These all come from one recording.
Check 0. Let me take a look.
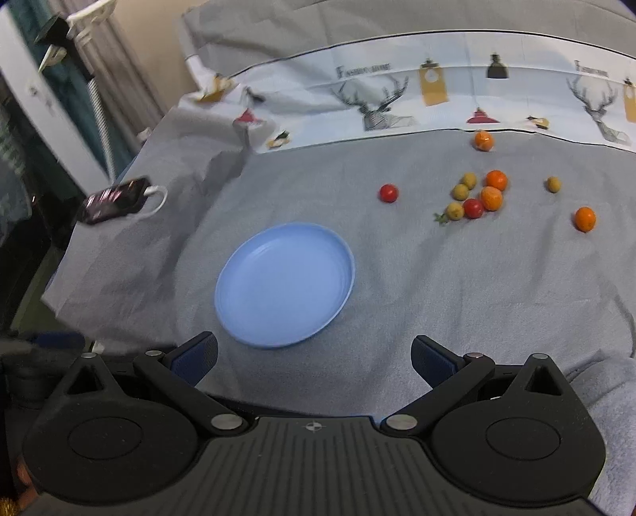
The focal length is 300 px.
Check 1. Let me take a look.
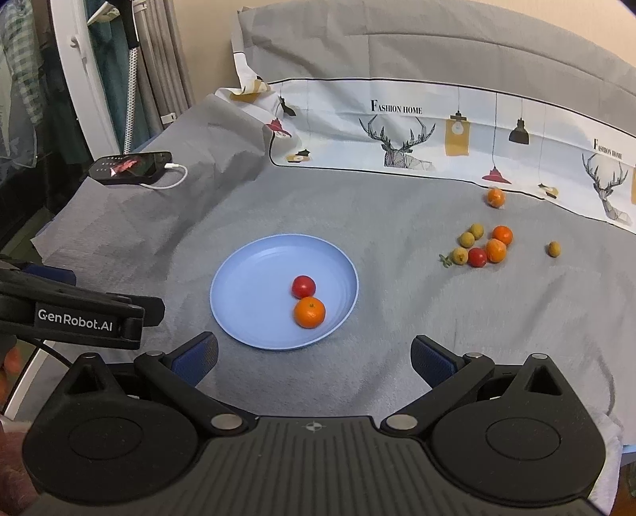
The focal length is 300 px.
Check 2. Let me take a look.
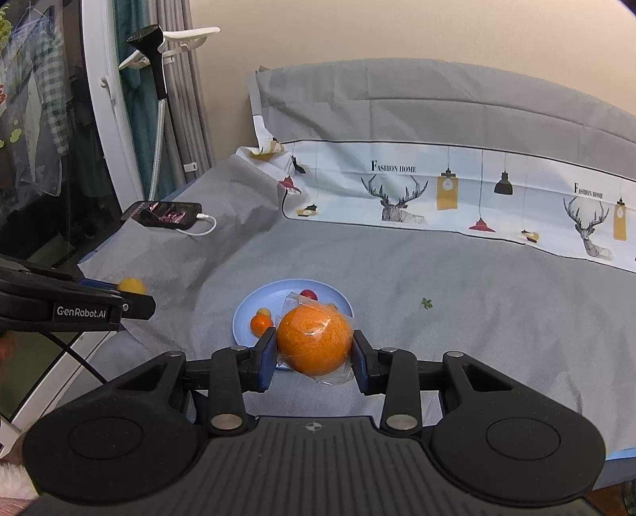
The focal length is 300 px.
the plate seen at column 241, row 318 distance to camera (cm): 49.9
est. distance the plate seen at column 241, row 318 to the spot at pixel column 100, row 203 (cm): 205.0
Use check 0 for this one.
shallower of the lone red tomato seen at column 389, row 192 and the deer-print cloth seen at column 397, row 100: lone red tomato
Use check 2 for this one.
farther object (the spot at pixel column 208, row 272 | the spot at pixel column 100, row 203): spot at pixel column 100, row 203
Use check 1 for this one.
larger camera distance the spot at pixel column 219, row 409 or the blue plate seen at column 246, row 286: blue plate seen at column 246, row 286
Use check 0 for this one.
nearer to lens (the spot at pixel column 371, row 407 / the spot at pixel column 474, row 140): spot at pixel column 371, row 407
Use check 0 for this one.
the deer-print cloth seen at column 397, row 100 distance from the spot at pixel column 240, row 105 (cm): 37.1
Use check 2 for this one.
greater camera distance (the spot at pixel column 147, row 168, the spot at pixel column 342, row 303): spot at pixel column 147, row 168
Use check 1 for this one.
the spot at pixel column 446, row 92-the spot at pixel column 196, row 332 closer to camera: spot at pixel column 196, row 332
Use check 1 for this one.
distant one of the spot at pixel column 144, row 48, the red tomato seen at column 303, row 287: spot at pixel column 144, row 48
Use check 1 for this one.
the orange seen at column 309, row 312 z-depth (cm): 35.4
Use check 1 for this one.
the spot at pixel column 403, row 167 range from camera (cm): 63.6
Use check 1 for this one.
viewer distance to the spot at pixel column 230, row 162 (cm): 52.0
